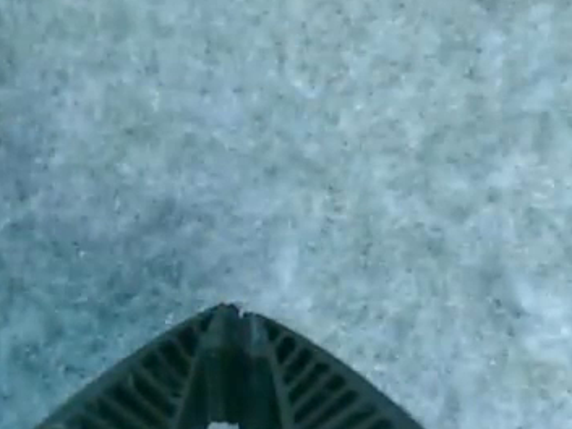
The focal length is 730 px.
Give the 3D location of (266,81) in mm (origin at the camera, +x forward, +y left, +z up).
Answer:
(143, 4, 26)

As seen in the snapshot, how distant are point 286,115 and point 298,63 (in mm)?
11

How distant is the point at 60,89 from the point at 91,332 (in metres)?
0.047

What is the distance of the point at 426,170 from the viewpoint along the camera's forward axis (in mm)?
142

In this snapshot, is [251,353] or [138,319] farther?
[138,319]

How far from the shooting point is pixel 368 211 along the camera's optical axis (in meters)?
0.141

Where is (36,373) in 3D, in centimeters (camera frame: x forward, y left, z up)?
(13.6, 4.6, -2.9)

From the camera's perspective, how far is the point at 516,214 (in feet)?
0.465

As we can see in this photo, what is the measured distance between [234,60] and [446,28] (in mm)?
43

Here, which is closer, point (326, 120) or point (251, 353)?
point (251, 353)

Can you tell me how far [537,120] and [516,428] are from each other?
0.059 meters

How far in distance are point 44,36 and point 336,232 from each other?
6.9cm

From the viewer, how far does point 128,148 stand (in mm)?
141

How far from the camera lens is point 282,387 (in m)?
0.105

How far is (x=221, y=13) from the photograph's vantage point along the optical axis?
144mm

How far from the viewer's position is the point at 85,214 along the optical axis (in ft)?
0.458

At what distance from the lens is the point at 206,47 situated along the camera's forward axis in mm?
143

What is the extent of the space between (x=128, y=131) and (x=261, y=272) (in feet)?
0.123

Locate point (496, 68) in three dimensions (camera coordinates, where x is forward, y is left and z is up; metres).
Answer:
(0.144, -0.042, 0.029)

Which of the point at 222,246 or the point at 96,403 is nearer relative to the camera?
the point at 96,403

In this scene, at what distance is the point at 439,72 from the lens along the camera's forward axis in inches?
5.67
